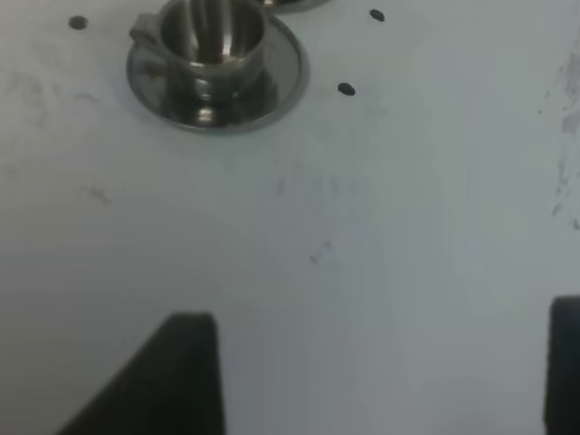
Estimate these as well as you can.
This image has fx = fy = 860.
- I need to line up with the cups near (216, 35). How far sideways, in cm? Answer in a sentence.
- Measured sideways from the fingers, the position of the cups near (216, 35) is 7.1 cm to the left.
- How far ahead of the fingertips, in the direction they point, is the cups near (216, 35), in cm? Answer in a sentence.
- The fingertips would draw even with the cups near (216, 35) after a forward move of 35.3 cm.
